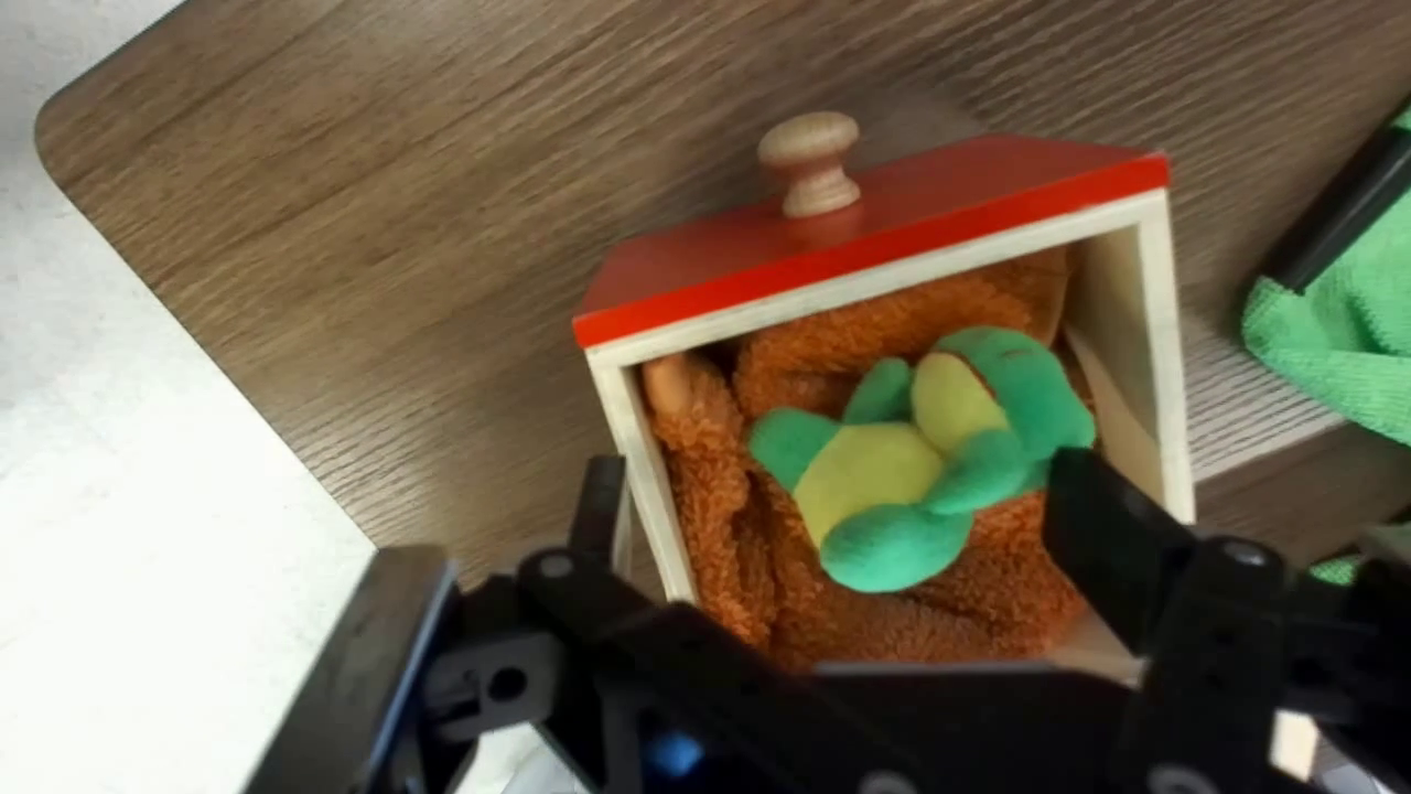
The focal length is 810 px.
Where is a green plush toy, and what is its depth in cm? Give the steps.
Pixel: (882, 475)
Opposite edges: (804, 522), (1061, 369)
Span in the image = sqrt((1061 - 804)**2 + (522 - 369)**2) = 299 px
Real span ~ 5.8 cm
Distance = focal length * real span / span in the image = 810 * 5.8 / 299 = 15.7 cm
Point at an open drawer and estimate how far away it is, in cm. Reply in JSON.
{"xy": [871, 270], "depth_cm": 14.9}
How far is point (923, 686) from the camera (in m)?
0.098
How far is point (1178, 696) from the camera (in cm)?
8.7
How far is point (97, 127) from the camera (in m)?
0.230
